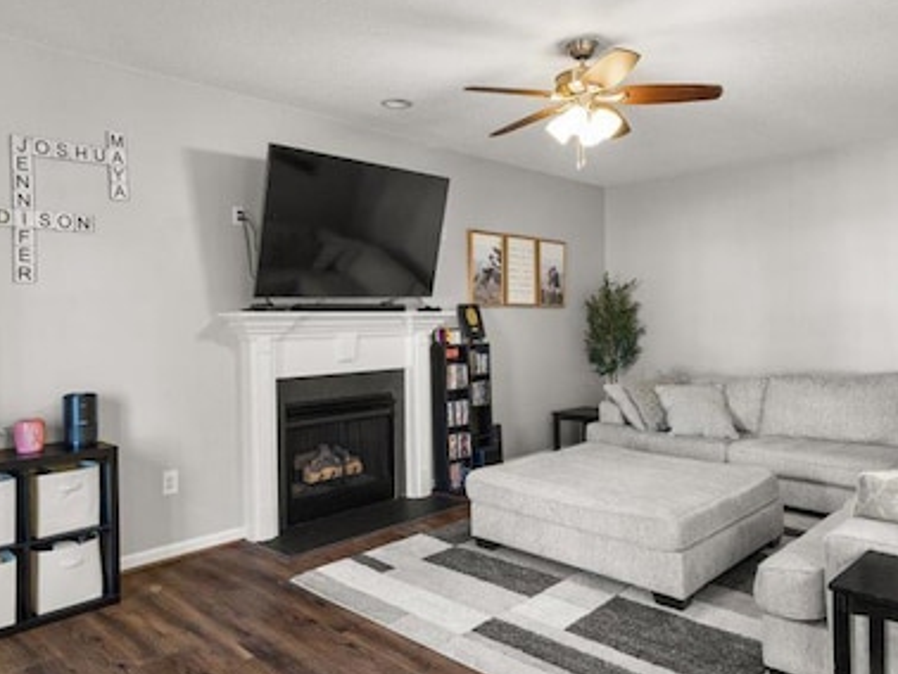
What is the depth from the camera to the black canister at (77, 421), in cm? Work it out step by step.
Opposite edges: (79, 391), (79, 450)
Physical size across the view ~ 27.1 cm
Size in pixels = 450 - 391 = 59 px
Focal length ~ 700 px
Distance from the camera = focal length * physical size / size in pixels = 700 * 27.1 / 59 = 321.5 cm
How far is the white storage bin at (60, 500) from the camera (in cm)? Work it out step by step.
Opposite edges: (99, 464), (34, 537)
Physical size across the view ~ 42.3 cm
Size in pixels = sqrt((99 - 34)**2 + (537 - 464)**2) = 98 px
Distance from the camera = focal length * physical size / size in pixels = 700 * 42.3 / 98 = 302.1 cm
